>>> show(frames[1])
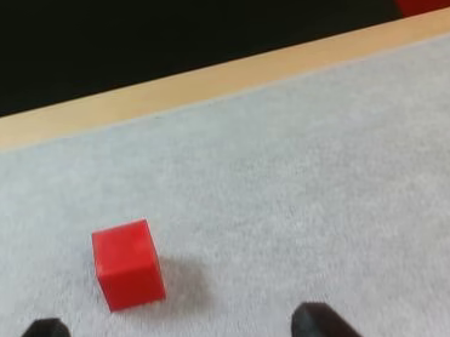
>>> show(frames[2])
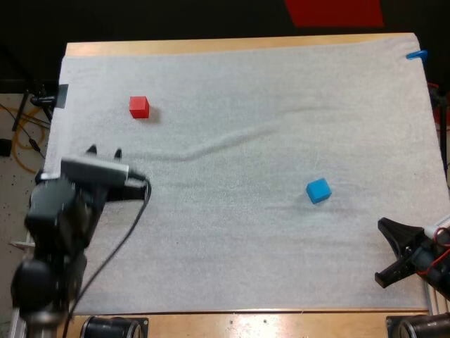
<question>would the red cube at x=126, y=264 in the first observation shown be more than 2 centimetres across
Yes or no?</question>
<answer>yes</answer>
